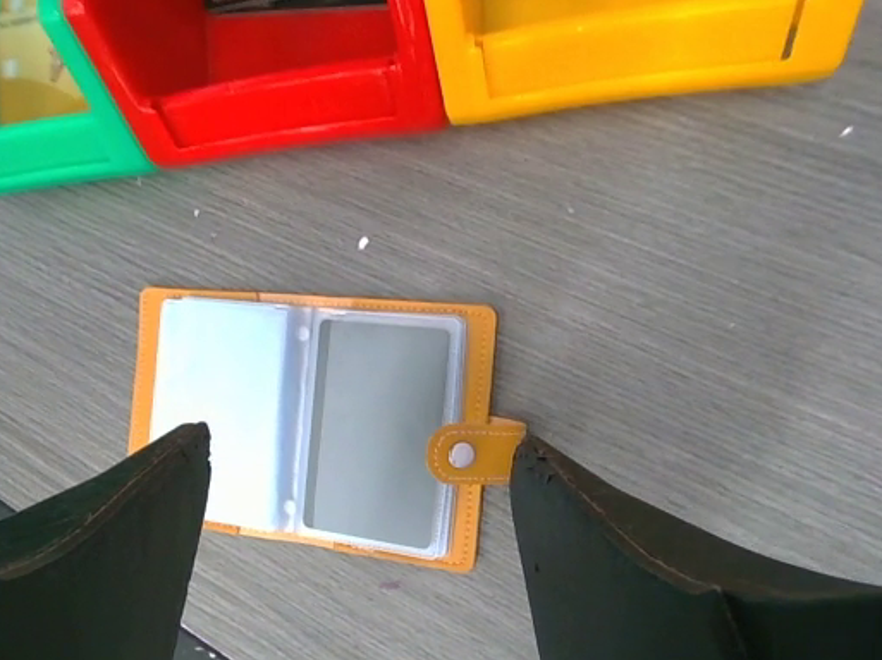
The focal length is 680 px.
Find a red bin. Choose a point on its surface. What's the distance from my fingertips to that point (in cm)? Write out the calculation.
Where the fingertips would meet: at (356, 448), depth ≈ 14.9 cm
Red bin: at (122, 2), depth ≈ 24.0 cm
Forward = object depth - fingertip depth = 24.0 - 14.9 = 9.1 cm
Right of the fingertips ≈ -8.6 cm
Down from the fingertips ≈ -15.0 cm
Straight-line distance = sqrt(forward^2 + right^2 + down^2) = sqrt(9.1^2 + (-8.6)^2 + (-15.0)^2) = 19.5 cm
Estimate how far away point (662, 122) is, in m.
0.240
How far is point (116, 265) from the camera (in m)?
0.313
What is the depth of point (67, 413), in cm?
32.2
